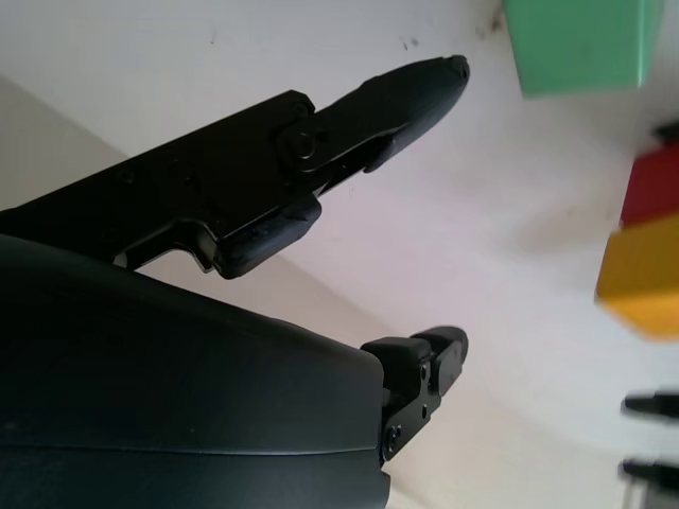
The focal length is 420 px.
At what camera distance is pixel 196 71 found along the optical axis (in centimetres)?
35.8

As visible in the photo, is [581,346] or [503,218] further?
[581,346]

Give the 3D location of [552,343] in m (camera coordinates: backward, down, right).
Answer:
(-0.535, 0.113, 0.263)

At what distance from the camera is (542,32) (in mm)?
159

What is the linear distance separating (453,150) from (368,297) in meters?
0.402

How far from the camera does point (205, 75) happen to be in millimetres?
358

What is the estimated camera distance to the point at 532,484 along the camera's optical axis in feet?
3.103

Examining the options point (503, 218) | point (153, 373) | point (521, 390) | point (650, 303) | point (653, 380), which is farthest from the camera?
point (521, 390)

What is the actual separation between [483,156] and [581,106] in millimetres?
77

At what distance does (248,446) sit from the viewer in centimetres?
6.7

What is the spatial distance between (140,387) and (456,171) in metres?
0.312

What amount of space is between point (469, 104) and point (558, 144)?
0.064 meters

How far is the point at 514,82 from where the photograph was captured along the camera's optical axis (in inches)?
9.60

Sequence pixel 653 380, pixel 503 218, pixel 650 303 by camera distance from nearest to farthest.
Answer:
pixel 650 303 → pixel 503 218 → pixel 653 380

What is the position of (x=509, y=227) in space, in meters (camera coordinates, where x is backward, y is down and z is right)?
(-0.367, -0.025, 0.142)

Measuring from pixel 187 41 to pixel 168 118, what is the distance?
0.133 metres

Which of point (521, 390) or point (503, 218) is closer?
point (503, 218)

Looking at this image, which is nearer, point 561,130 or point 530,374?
point 561,130

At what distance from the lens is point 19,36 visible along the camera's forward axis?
1.406ft

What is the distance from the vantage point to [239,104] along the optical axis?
1.230 feet

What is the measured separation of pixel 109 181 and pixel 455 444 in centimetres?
95.9

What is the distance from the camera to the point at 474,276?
1.544 feet

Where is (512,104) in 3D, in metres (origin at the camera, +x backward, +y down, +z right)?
(-0.258, -0.094, 0.102)
